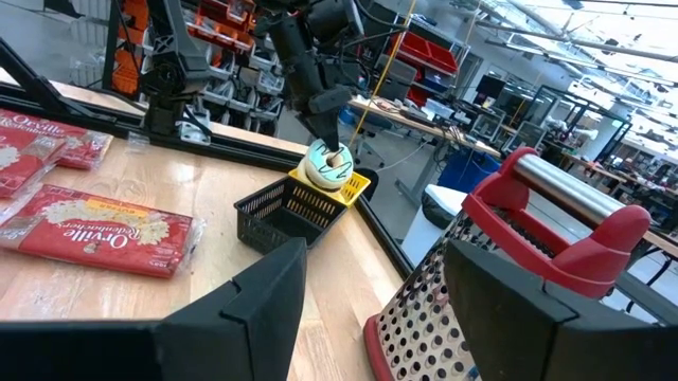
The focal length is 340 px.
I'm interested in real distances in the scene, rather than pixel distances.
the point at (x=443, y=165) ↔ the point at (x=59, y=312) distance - 10.8 feet
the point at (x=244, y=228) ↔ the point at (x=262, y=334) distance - 1.2 feet
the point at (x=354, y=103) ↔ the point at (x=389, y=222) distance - 3.3 feet
